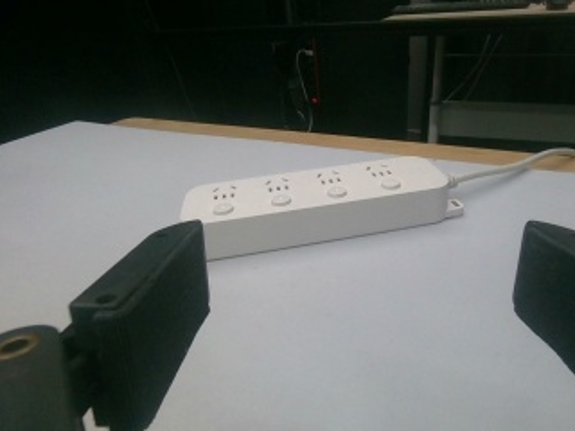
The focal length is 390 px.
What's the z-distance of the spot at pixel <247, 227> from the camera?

It's roughly 0.277 m from the lens.

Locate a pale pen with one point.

I don't see a pale pen.

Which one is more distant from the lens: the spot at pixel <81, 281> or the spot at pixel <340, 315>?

The farther one is the spot at pixel <81, 281>.

